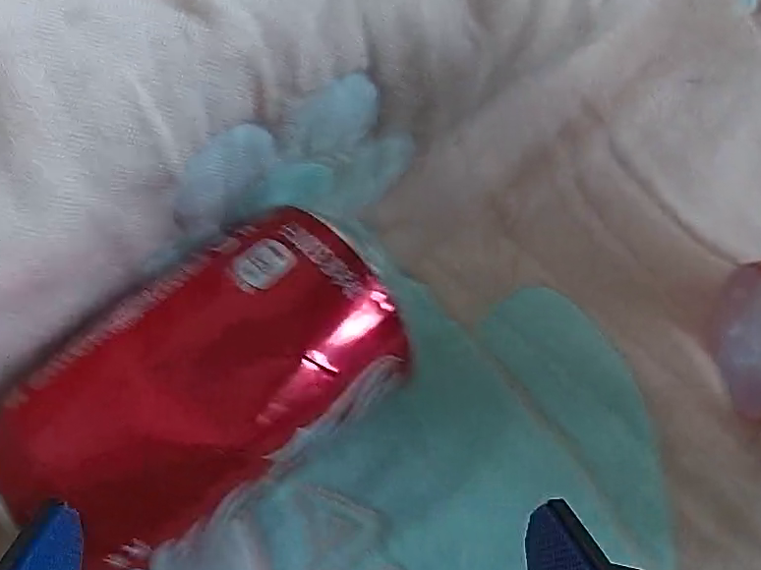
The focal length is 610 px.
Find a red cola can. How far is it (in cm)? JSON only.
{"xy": [275, 333], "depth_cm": 14.0}
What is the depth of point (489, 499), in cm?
17.5
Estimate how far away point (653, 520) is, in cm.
16.7
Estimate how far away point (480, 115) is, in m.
0.18
